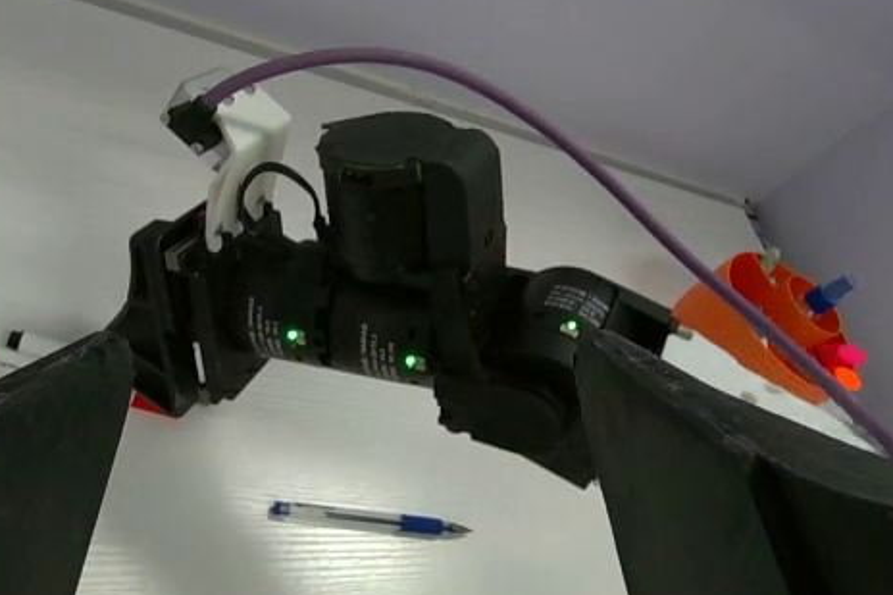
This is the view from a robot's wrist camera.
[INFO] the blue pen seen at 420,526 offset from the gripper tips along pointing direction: 89mm
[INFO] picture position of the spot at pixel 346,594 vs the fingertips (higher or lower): lower
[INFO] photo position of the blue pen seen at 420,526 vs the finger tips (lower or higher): lower
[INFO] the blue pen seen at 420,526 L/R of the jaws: right
